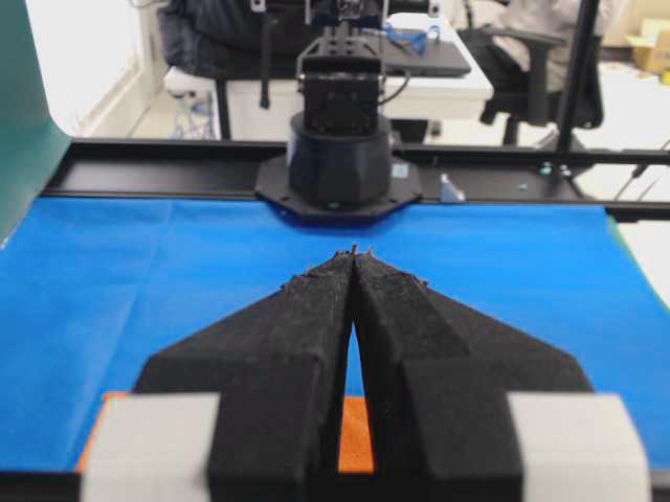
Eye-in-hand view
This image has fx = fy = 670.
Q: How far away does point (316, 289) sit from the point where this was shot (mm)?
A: 117
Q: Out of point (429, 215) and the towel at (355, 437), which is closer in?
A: towel at (355, 437)
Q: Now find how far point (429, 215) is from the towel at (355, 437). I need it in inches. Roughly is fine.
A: 14
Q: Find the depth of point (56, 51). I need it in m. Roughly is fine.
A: 2.26
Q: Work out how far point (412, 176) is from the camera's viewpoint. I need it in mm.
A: 847
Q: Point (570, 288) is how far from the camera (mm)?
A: 651
